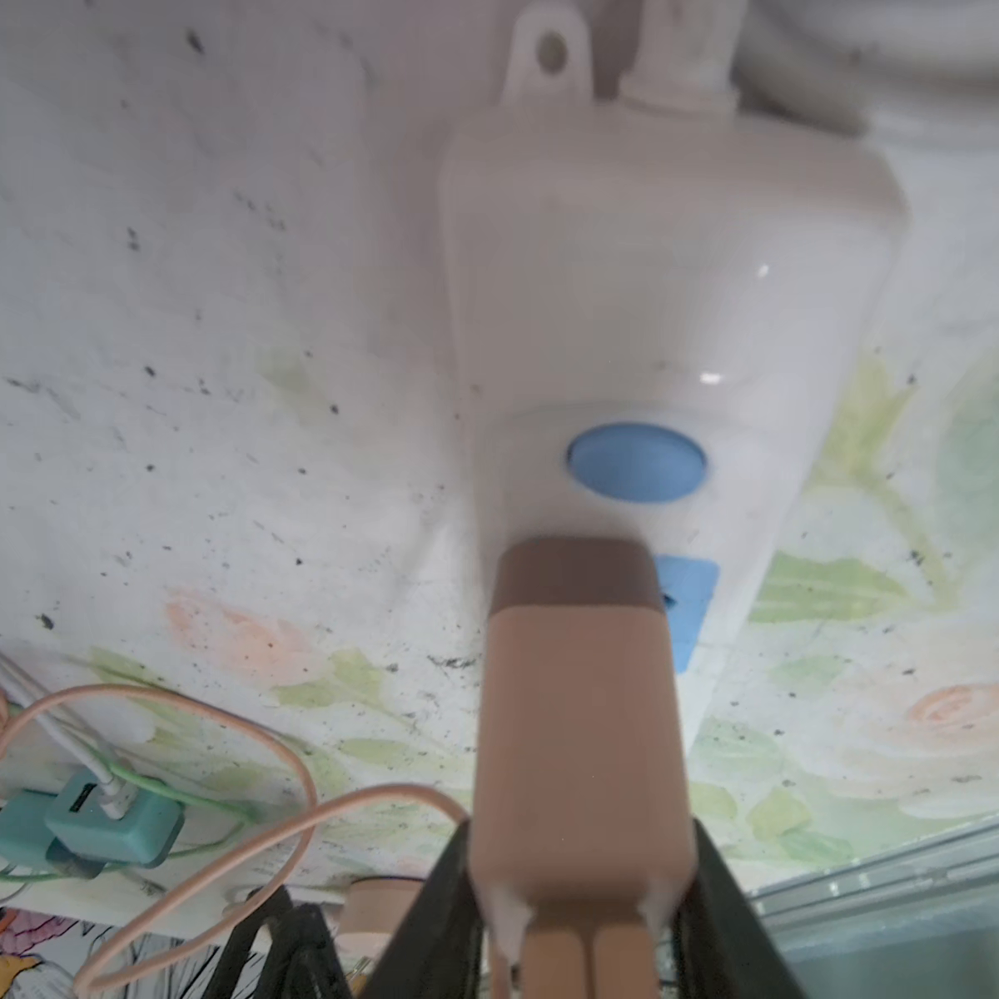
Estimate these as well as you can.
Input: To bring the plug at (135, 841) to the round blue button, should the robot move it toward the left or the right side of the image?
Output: right
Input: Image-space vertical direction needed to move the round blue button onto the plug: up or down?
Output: down
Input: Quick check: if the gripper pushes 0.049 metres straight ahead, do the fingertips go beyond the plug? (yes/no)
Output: no
